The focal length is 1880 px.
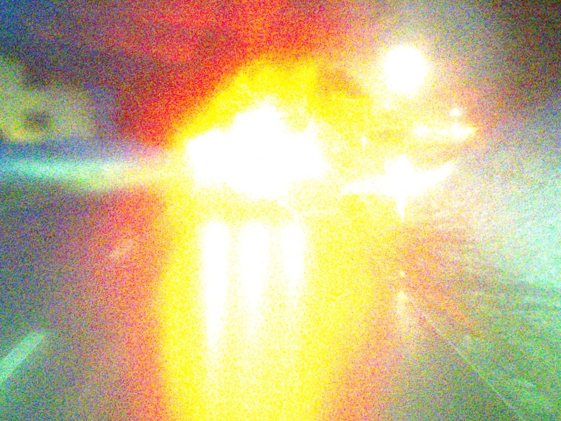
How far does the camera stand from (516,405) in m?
10.9

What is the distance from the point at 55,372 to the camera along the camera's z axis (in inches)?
464

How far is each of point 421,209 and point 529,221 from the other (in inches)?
182

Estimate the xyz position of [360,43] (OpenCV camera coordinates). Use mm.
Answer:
(1328, -2769, 31322)

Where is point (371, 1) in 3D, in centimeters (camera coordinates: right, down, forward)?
(150, -343, 3106)

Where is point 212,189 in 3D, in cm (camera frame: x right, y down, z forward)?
(-116, -36, 3253)

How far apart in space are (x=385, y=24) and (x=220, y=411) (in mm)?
21433

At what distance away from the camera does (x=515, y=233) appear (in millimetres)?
24208

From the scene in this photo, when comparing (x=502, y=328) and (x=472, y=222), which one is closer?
(x=502, y=328)

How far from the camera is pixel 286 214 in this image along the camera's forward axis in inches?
1277

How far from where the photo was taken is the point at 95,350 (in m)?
13.3

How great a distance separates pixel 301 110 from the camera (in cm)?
3114

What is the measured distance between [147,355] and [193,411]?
2809 millimetres

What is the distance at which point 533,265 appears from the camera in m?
20.8

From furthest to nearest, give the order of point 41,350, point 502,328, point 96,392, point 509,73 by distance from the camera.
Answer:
point 509,73 > point 502,328 > point 41,350 > point 96,392

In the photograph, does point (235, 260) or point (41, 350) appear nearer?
point (41, 350)

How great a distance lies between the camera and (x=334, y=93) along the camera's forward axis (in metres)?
31.2

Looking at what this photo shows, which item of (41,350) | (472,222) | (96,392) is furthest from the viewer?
(472,222)

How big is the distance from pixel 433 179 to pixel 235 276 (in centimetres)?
461

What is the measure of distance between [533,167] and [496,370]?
677 inches

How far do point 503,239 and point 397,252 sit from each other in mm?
7101

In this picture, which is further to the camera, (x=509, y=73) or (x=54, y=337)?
(x=509, y=73)

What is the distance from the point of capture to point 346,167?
3126 cm
